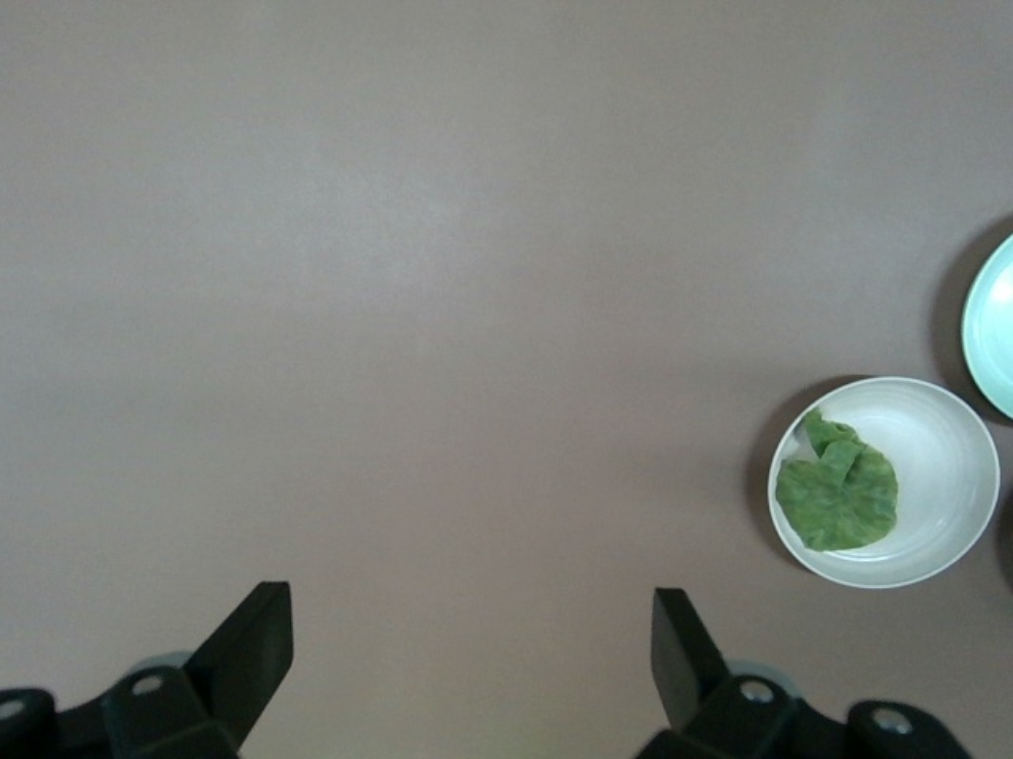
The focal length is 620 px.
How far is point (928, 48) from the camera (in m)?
0.511
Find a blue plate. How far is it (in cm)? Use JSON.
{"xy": [986, 328], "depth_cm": 52.5}
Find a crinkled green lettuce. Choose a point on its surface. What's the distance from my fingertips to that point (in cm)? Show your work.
Where the fingertips would meet: pixel (472, 618), depth ≈ 16.4 cm
Crinkled green lettuce: pixel (839, 497), depth ≈ 55.6 cm
Forward = object depth − fingertip depth = 55.6 − 16.4 = 39.2 cm
Right of the fingertips ≈ 30.9 cm
Down from the fingertips ≈ 3.9 cm
Distance = √(forward² + right² + down²) = √(39.2² + 30.9² + 3.9²) = 50.1 cm
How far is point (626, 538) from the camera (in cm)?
60.1
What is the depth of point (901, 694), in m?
0.599
